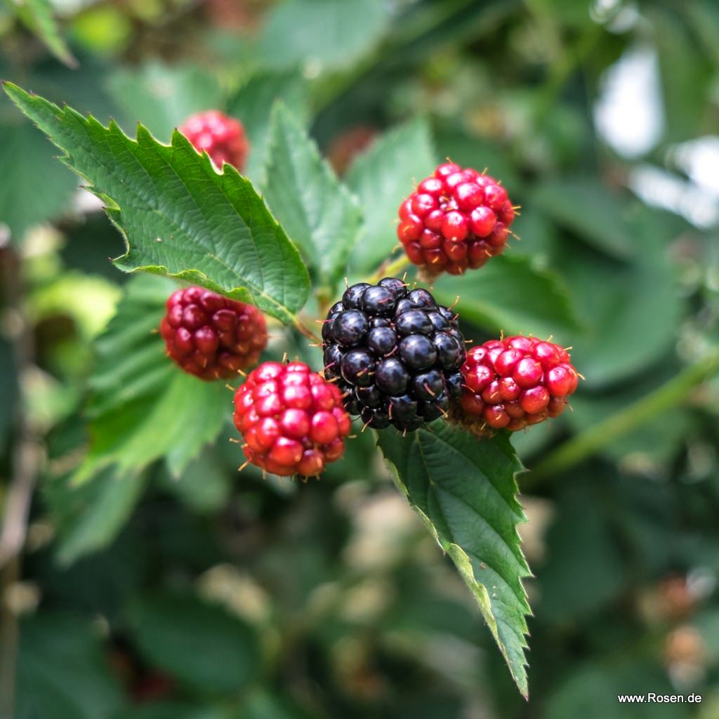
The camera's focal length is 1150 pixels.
Question: How wide does the bright red berry cluster seen at (291, 419) measure?
Answer: Around 1.7 cm.

Question: What gripper opening do I need for the ripe black blackberry seen at (394, 354)?
Answer: Around 2.0 cm.

Question: Say the depth of the red unripe blackberry seen at (514, 384).
Answer: Around 17.3 cm.

